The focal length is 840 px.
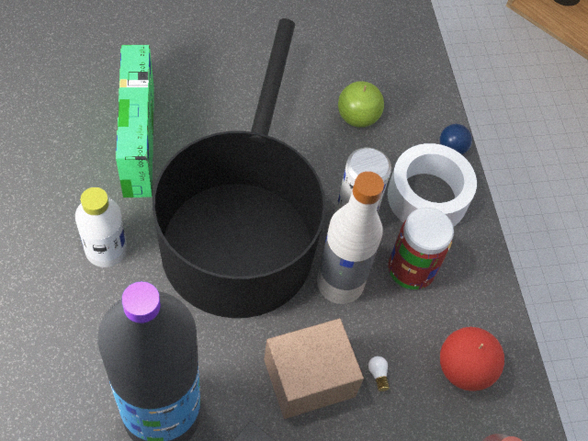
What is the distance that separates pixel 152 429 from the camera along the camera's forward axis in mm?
859

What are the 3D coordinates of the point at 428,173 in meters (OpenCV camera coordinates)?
(0.184, -0.065, 1.148)

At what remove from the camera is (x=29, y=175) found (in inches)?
43.25

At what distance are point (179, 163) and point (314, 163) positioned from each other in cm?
21.2

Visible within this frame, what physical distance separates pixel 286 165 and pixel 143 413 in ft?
1.216

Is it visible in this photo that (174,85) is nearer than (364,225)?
No

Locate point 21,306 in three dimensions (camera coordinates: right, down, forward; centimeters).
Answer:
(-32.7, 10.3, 100.7)

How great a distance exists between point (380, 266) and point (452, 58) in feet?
5.022

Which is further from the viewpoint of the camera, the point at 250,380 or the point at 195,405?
the point at 250,380

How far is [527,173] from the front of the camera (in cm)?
227.7

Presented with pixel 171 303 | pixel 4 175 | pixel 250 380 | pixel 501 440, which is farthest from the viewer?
pixel 4 175

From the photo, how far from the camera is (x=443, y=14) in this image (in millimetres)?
2548

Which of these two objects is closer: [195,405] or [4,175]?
[195,405]

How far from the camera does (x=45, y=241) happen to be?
1.053m

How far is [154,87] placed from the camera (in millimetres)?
1187

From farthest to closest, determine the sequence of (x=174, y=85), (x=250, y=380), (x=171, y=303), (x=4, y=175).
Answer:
(x=174, y=85) > (x=4, y=175) > (x=250, y=380) > (x=171, y=303)

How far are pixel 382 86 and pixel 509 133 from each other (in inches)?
47.82

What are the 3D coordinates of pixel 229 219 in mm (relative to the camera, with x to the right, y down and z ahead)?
(-84, -2, 1085)

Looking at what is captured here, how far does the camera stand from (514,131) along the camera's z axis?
2.344 metres

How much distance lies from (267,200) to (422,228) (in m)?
0.225

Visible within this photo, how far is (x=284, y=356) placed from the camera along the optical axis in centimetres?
93.1

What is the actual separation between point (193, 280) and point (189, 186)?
0.534 ft

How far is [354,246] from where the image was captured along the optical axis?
3.011 ft
